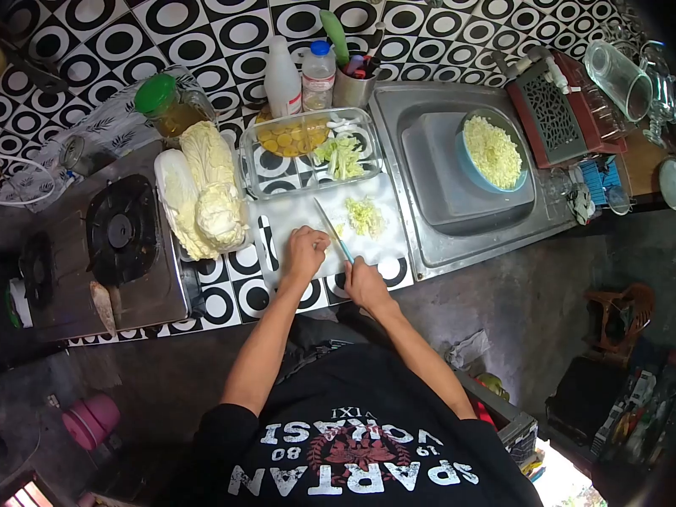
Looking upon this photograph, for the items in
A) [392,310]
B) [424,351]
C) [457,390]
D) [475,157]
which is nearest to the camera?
[457,390]

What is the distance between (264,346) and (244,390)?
7.7cm

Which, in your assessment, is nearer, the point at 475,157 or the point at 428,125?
the point at 475,157

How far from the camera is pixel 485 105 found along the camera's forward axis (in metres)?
0.61

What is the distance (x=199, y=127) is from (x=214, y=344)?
124.4 cm

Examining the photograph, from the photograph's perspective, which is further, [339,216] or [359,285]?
[339,216]

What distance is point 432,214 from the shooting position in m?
0.64

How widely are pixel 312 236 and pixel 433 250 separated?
0.29 metres

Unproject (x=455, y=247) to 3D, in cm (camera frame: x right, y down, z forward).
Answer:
(28.8, -1.6, 59.1)

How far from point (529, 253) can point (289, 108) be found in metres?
1.96

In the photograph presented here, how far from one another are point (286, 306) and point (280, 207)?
9.10 inches

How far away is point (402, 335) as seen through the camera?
413 millimetres

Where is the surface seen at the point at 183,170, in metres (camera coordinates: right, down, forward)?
(-0.266, -0.145, 0.378)

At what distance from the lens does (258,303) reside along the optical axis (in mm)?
549

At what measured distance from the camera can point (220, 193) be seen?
393 millimetres

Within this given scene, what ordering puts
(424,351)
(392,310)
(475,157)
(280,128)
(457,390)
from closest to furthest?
1. (457,390)
2. (424,351)
3. (392,310)
4. (475,157)
5. (280,128)

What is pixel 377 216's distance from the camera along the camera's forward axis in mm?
548

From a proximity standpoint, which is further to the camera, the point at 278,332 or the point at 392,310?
the point at 392,310

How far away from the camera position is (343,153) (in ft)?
1.79

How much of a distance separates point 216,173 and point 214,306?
302 mm

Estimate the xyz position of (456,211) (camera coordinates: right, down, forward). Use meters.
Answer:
(0.281, -0.098, 0.566)

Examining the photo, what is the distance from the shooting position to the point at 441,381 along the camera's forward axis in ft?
1.14

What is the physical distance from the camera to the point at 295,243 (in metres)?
0.49
